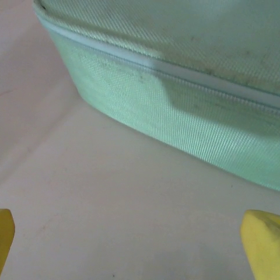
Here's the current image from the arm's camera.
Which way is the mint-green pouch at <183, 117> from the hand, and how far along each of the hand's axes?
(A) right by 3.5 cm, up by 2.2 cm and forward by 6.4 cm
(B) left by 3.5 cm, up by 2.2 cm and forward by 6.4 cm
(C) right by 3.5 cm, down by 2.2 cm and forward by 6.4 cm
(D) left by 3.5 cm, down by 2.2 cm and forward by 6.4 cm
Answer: A
